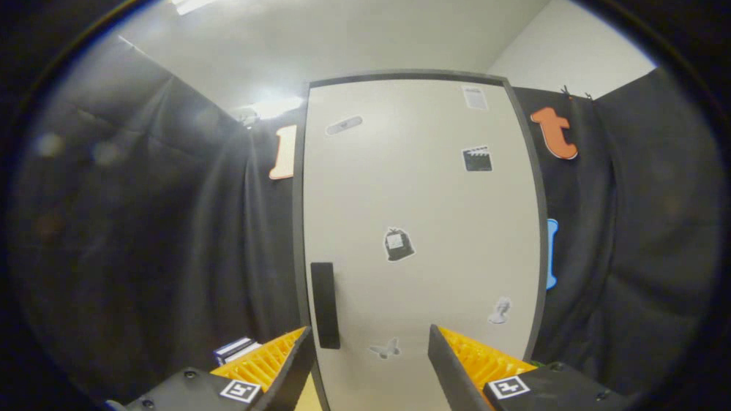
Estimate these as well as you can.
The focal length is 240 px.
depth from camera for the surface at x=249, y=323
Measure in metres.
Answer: 0.822
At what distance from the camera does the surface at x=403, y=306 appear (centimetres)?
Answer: 29.0
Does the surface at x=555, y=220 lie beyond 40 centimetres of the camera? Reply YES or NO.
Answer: YES.
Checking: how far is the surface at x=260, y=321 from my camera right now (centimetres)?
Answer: 84.2
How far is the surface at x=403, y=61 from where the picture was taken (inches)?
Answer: 68.2
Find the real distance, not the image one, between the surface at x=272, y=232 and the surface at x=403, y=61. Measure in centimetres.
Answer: 191.8
